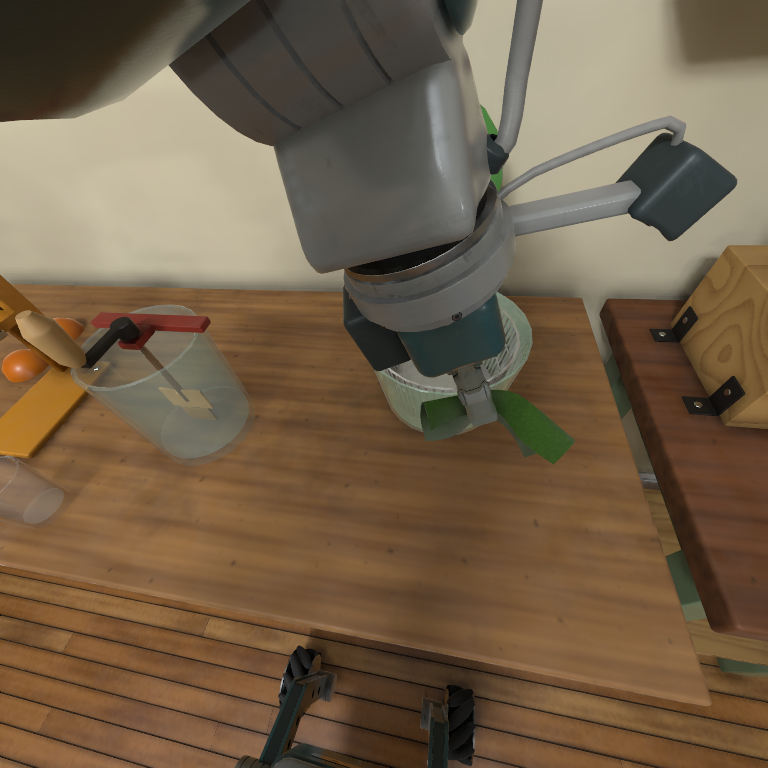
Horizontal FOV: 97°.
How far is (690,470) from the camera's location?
0.409 metres

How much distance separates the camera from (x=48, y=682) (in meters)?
1.045

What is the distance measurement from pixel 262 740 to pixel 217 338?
109.3cm

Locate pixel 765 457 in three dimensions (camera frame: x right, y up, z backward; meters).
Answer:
(0.463, -0.089, -0.411)

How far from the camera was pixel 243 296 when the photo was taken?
725mm

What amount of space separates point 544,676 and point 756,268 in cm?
110.4

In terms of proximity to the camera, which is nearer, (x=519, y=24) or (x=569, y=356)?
(x=519, y=24)

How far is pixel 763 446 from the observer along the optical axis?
0.420 metres

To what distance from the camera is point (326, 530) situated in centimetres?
40.3

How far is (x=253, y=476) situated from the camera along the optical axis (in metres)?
0.456

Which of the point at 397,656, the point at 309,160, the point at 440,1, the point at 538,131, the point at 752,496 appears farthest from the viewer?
the point at 397,656

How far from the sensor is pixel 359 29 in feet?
0.221

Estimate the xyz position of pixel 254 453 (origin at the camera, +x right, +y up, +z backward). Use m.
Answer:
(-0.183, -0.098, -0.478)

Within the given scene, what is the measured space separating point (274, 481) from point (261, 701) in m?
0.965

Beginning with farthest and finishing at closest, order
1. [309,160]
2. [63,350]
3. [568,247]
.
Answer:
[568,247] → [63,350] → [309,160]

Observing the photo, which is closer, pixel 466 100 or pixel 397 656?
pixel 466 100

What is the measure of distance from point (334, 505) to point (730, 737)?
4.150 feet

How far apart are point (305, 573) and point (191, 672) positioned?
1058 mm

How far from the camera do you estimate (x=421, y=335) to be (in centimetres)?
13.5

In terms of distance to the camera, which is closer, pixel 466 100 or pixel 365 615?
pixel 466 100

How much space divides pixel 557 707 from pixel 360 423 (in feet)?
3.423

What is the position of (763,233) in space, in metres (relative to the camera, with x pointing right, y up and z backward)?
(0.580, 0.230, -0.519)

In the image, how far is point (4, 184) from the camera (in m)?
0.662
